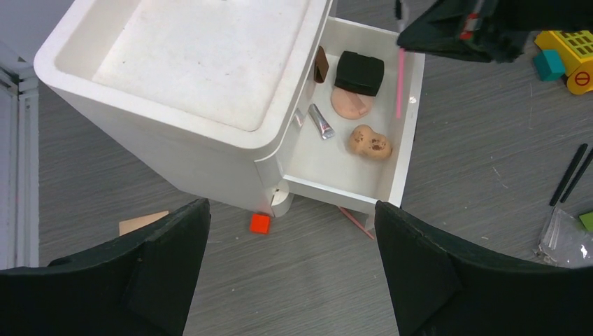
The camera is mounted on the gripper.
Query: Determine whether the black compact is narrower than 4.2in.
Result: yes
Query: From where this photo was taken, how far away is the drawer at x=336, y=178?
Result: Somewhere near 15.7in.
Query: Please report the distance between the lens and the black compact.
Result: 16.7in, roughly.
